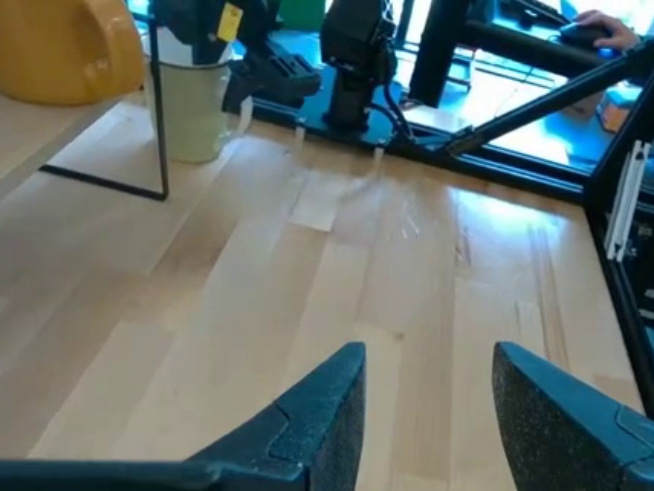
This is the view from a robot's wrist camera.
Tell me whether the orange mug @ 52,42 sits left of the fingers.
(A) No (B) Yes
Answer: (B)
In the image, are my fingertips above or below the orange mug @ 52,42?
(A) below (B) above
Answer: (A)
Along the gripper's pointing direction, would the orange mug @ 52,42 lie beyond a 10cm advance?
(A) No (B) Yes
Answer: (B)
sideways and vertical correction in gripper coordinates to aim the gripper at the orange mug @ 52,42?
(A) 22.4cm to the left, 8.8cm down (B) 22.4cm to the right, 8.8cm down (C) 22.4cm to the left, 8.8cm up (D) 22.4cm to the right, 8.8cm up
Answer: (C)
